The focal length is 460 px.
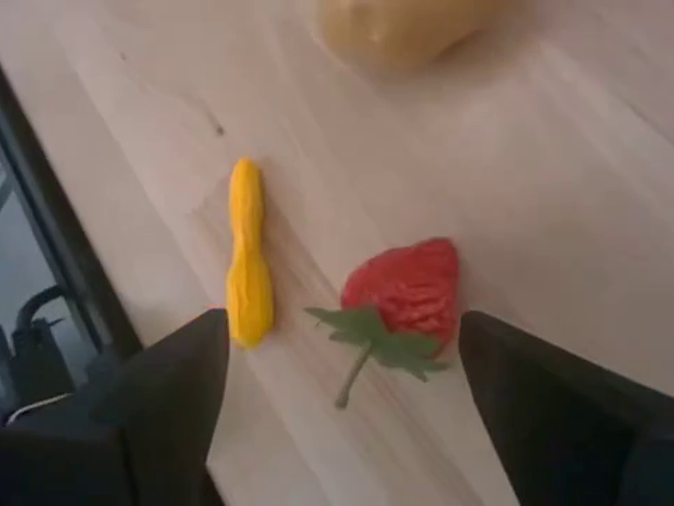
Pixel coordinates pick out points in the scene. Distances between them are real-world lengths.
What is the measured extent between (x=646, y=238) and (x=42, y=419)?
13.3cm

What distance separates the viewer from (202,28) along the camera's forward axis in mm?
177

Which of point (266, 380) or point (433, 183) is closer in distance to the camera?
point (433, 183)

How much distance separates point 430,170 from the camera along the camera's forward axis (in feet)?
0.477

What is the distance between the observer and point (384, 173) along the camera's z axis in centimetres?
15.3

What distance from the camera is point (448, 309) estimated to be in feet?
0.418

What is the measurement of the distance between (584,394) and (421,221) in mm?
85

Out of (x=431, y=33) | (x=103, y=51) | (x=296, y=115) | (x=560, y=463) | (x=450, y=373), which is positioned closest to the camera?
(x=560, y=463)

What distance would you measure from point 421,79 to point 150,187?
0.122m

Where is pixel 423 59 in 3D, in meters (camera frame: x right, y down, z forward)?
(0.024, -0.055, 0.129)

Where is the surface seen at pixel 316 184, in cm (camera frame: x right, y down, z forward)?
(-0.8, -2.5, 16.5)

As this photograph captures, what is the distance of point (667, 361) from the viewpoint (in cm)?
11.6

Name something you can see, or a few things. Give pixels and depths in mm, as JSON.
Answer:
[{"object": "red strawberry", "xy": [405, 298], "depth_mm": 124}]

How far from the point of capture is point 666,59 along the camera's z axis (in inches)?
4.60

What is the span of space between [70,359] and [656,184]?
216 mm

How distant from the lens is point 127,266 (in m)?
0.204

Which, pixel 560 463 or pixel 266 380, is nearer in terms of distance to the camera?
pixel 560 463

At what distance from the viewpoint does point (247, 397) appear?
18.1cm
